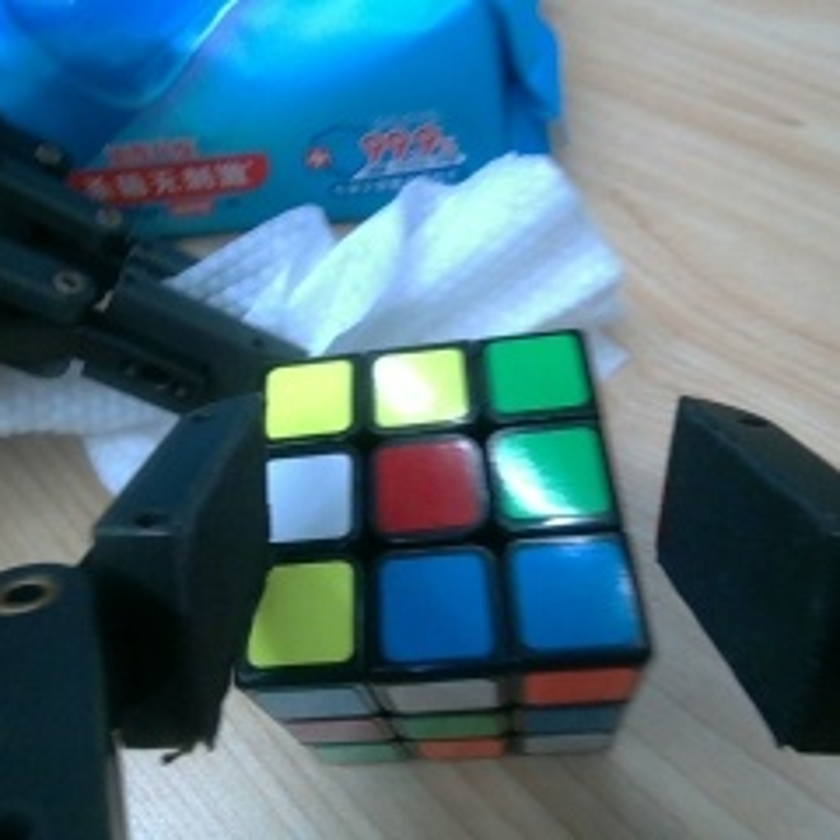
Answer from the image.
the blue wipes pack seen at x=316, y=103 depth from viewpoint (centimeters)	19
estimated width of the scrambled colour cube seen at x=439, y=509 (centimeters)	4
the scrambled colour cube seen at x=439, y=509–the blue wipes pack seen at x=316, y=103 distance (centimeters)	14
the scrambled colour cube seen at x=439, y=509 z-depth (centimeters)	9
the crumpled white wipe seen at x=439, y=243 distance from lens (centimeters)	16
